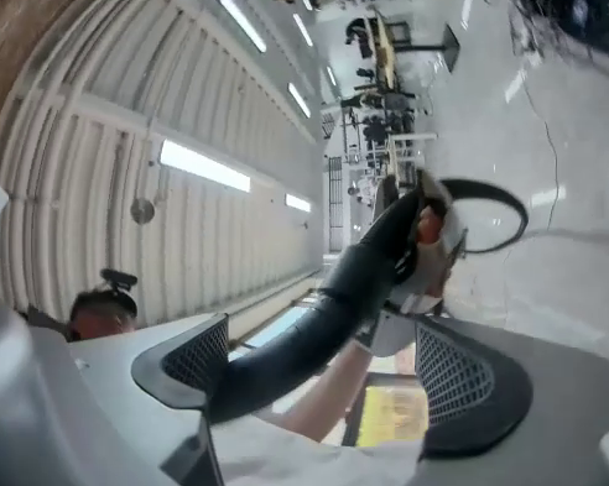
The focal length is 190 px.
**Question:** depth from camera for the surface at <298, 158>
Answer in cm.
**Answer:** 437.2 cm.

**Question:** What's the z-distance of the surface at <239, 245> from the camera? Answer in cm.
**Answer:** 261.1 cm.

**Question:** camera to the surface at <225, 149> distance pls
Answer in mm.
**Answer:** 2248 mm.

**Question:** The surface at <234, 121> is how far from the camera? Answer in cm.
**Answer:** 232.0 cm.

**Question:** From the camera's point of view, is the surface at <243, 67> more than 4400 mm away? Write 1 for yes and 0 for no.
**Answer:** 0

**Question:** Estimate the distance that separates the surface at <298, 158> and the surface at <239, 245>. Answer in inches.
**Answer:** 113.2 in.

